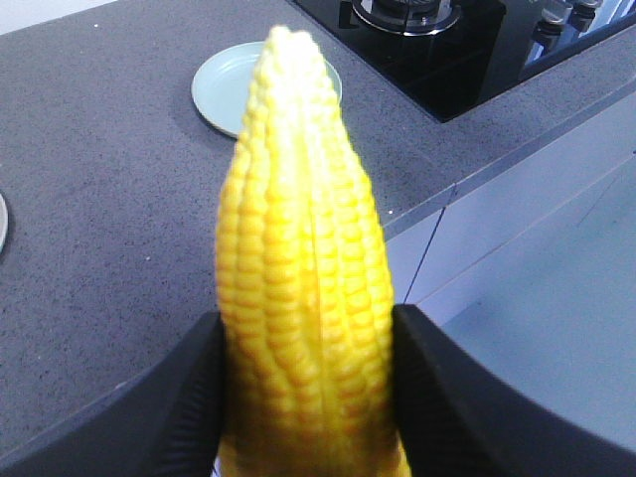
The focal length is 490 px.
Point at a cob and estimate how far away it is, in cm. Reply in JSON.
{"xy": [305, 290], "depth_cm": 9.7}
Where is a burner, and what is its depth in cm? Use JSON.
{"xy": [400, 17], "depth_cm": 80.1}
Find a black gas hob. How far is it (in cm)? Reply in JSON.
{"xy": [453, 54], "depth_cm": 77.5}
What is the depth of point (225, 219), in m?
0.105
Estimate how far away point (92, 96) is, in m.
0.673
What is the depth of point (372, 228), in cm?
10.8
